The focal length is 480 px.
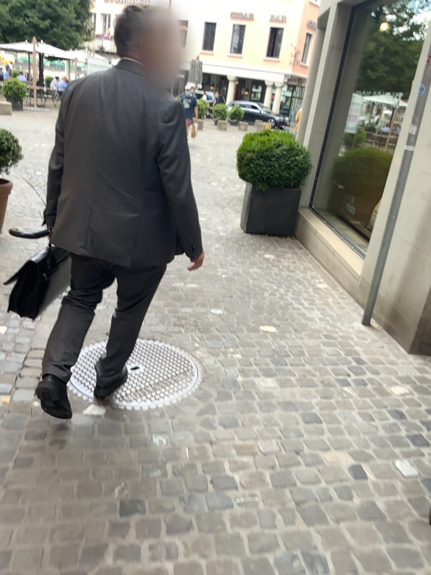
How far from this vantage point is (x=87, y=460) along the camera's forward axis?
1.83 metres

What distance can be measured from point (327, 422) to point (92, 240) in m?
1.36

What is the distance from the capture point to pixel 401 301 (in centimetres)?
321

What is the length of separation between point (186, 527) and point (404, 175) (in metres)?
2.55

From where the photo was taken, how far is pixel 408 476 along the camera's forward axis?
193cm

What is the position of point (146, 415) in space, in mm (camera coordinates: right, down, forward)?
(-311, 607, 2150)

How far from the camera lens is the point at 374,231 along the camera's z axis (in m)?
3.39

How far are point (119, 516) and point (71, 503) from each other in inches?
6.9

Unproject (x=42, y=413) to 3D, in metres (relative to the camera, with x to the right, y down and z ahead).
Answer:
(-0.72, 0.56, 2.00)

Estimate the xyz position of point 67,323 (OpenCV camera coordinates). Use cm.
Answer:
(-62, 18, 199)

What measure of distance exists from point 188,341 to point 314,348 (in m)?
0.79

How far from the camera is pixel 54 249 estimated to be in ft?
6.50

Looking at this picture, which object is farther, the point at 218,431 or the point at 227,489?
the point at 218,431

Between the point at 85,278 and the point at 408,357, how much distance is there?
205cm

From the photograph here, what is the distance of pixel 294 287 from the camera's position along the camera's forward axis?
4.05m

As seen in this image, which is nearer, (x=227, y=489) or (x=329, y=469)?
(x=227, y=489)

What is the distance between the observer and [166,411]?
2.20m

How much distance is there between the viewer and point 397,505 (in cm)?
177

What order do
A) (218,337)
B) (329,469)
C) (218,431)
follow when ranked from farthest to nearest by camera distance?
(218,337) > (218,431) > (329,469)

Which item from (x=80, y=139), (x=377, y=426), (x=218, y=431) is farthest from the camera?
(x=377, y=426)

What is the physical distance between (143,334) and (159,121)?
5.34ft

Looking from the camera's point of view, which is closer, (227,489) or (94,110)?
(94,110)

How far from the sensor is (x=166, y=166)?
5.64 feet
